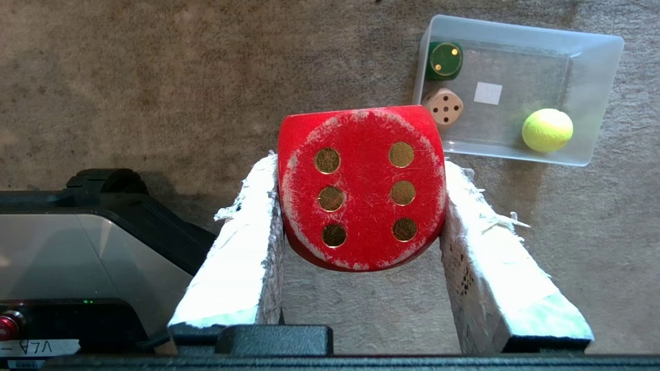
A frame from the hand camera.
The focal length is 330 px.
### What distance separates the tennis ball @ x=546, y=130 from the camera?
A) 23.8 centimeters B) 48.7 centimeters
B)

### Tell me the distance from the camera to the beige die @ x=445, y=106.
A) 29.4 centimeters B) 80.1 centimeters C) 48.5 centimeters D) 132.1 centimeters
C)

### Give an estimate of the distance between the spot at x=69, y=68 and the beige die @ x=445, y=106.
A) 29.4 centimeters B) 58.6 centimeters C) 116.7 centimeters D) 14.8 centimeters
B)

